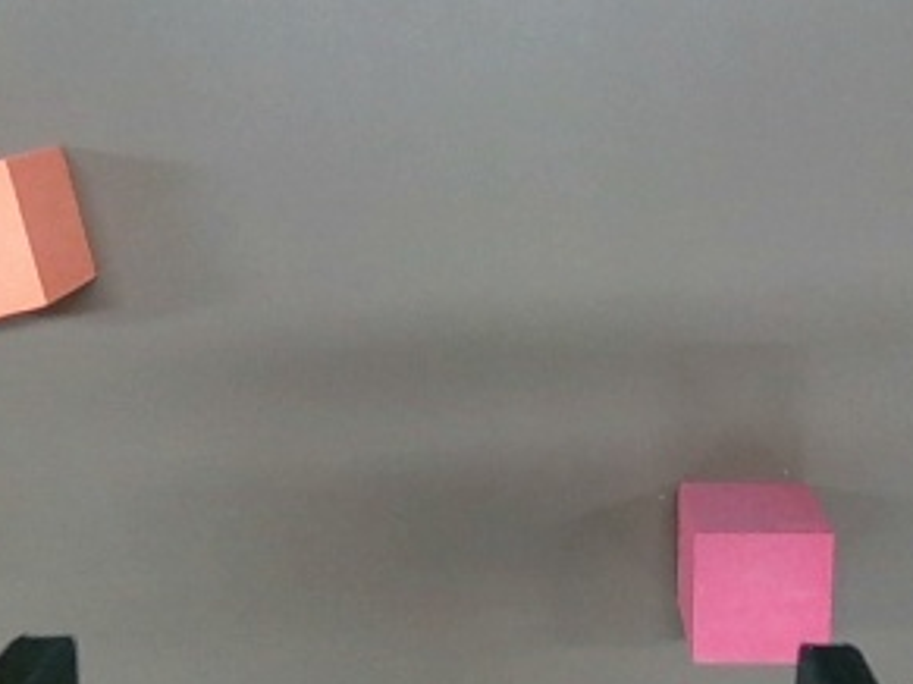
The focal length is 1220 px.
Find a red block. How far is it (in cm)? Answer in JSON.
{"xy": [754, 544], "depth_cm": 50.6}
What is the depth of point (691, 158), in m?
0.541
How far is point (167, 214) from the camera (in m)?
0.548
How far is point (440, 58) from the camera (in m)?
0.536
